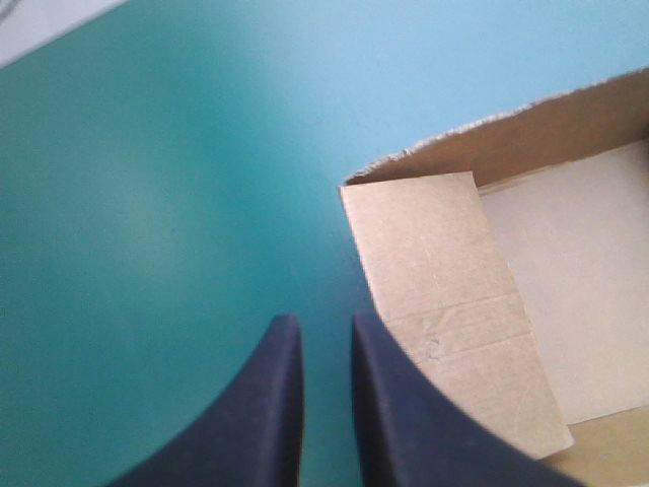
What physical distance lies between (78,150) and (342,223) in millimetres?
268

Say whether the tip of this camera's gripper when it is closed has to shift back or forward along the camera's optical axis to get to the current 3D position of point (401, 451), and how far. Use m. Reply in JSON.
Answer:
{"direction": "back", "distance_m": 0.055}

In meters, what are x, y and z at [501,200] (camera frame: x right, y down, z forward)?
(0.135, -0.014, 0.376)

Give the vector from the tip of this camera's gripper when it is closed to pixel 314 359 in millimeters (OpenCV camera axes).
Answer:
(-6, 79, 275)

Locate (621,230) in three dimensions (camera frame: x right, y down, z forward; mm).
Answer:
(211, 8, 356)

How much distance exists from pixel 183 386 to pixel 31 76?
35.1 cm

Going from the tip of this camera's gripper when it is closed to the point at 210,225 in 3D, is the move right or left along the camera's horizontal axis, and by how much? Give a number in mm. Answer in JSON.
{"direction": "left", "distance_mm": 98}

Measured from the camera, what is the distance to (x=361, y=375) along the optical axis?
0.319ft

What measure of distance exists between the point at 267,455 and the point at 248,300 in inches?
14.13

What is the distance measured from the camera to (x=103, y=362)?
43.6 cm

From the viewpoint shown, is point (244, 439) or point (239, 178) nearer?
point (244, 439)

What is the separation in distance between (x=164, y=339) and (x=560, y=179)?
341 millimetres

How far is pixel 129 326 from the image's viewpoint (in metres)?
0.437

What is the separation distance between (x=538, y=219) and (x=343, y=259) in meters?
0.149

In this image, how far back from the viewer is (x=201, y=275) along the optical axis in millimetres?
431

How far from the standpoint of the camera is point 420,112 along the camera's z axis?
41.1cm

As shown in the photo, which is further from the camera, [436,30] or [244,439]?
[436,30]

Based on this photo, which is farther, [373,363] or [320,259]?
[320,259]

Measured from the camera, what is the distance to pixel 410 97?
41.5 cm

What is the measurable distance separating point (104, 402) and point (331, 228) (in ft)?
0.793

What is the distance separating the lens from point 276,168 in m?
0.433

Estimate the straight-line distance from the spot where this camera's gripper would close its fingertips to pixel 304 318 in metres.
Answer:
0.287

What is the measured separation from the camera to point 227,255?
429 millimetres

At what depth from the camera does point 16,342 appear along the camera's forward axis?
45.8 centimetres

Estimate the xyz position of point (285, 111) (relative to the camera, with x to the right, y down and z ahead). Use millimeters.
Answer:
(-31, -95, 441)
